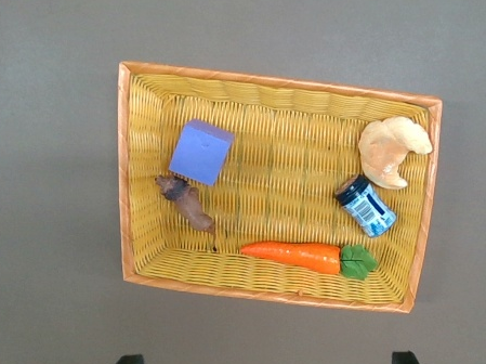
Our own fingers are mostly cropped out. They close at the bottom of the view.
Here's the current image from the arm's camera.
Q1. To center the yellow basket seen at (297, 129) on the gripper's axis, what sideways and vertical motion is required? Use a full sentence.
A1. To line the gripper up with the yellow basket seen at (297, 129) in its own frame, it should move 1.4cm right and 11.6cm up.

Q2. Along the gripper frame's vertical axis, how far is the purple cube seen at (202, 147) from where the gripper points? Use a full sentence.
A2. The up/down move of the end effector in its own frame that lines it up with the purple cube seen at (202, 147) is 9.0cm up.

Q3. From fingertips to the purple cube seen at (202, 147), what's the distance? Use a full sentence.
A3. The distance separating the purple cube seen at (202, 147) from the fingertips is 38.9cm.

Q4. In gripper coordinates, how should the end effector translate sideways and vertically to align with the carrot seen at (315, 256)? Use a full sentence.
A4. The alignment correction needed for the carrot seen at (315, 256) in the gripper's frame is 3.9cm right and 5.7cm down.

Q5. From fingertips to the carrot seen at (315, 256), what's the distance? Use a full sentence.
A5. The distance separating the carrot seen at (315, 256) from the fingertips is 41.8cm.

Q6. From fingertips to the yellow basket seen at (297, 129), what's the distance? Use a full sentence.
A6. The distance separating the yellow basket seen at (297, 129) from the fingertips is 43.8cm.

